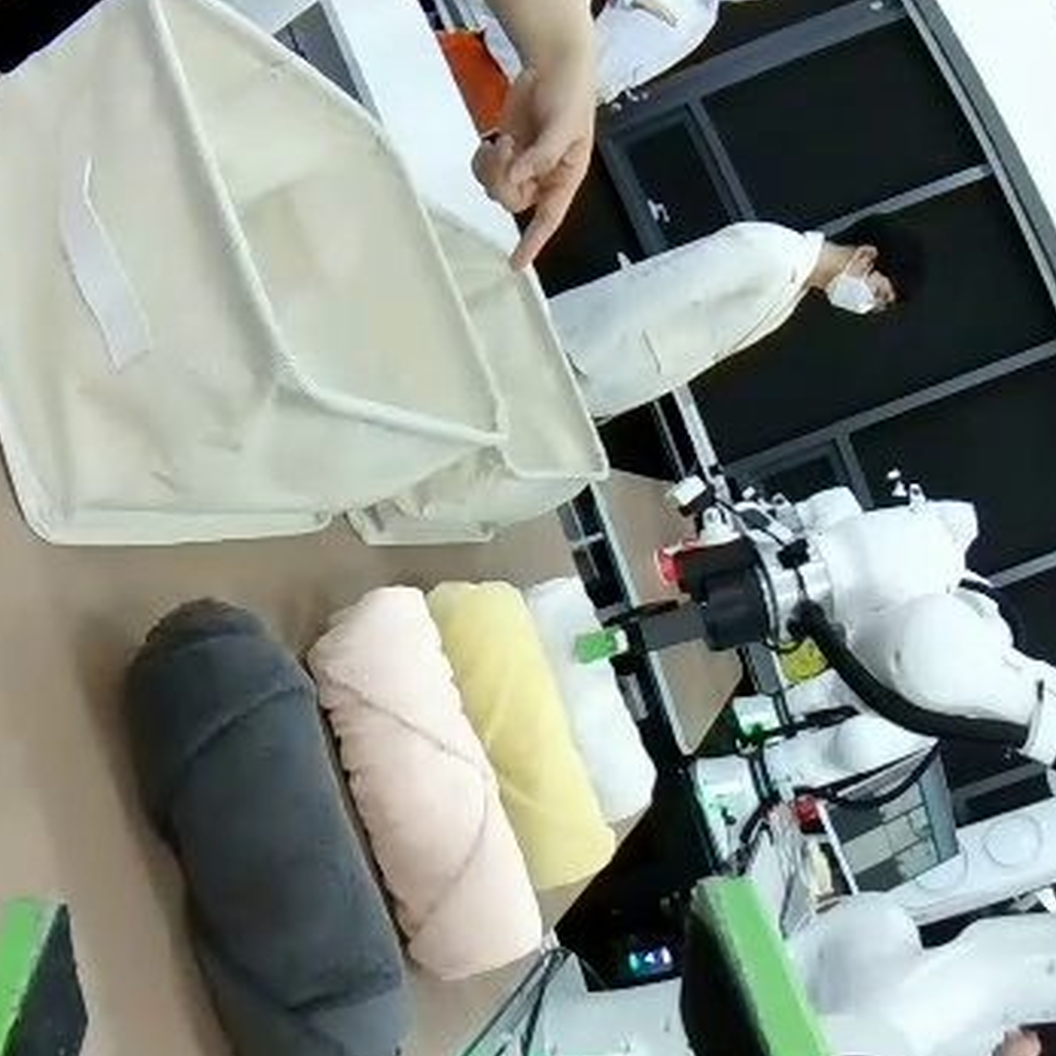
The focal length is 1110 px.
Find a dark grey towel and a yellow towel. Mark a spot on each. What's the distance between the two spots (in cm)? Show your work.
Dark grey towel: pixel (296, 944), depth ≈ 41.4 cm
Yellow towel: pixel (512, 701), depth ≈ 73.2 cm
Offset in the image plane ≈ 14.2 cm
Depth offset = 73.2 - 41.4 = 31.8 cm
Total distance = √(offset in the image plane² + depth offset²) = √(14.2² + 31.8²) = 34.8 cm
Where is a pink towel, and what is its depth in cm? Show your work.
Position in the image: (412, 753)
Edge pixels: (359, 599), (487, 970)
Span in the image = √((487 - 359)² + (970 - 599)²) = 392 px
Real span ≈ 21.1 cm
Depth = focal length · real span / span in the image = 1110 · 21.1 / 392 = 59.7 cm
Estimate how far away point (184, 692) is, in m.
0.429
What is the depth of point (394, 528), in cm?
76.3
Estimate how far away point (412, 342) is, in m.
0.663
